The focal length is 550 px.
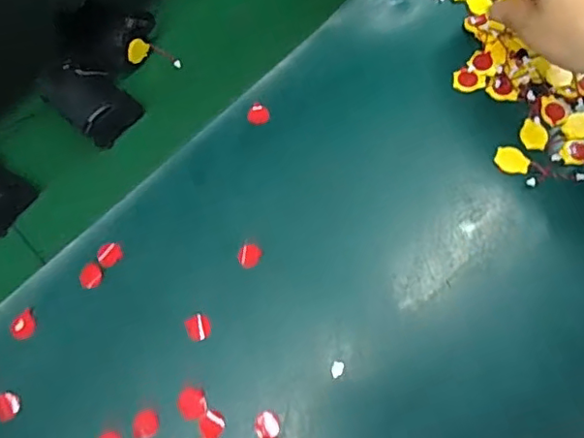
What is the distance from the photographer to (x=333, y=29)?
45.4 cm

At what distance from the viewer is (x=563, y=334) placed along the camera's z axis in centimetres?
37.3

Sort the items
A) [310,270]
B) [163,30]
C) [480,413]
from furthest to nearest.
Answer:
[163,30], [310,270], [480,413]

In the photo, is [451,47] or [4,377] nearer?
[4,377]

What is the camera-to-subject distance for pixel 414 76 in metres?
0.440

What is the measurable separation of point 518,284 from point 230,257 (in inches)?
8.05

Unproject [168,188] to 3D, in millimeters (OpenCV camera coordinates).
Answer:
(-94, -25, 419)

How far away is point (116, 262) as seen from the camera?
0.403 meters

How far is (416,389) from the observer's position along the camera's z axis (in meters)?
0.370

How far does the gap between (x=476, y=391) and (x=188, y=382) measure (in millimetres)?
189

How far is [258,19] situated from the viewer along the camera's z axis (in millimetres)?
486

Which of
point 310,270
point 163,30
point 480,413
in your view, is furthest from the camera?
point 163,30

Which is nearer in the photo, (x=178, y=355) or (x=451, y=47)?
(x=178, y=355)

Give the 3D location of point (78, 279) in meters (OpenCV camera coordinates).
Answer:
(-0.151, 0.041, 0.401)

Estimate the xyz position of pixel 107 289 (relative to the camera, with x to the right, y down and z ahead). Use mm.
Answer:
(-130, 48, 401)

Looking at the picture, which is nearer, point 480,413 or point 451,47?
point 480,413

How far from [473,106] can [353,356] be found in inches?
8.33

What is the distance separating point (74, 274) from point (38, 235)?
57 mm

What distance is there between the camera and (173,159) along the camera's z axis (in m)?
0.421

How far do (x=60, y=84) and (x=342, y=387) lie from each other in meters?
0.302

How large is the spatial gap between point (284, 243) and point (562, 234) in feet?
0.652

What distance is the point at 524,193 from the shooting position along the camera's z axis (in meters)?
0.399

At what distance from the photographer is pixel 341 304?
1.279ft
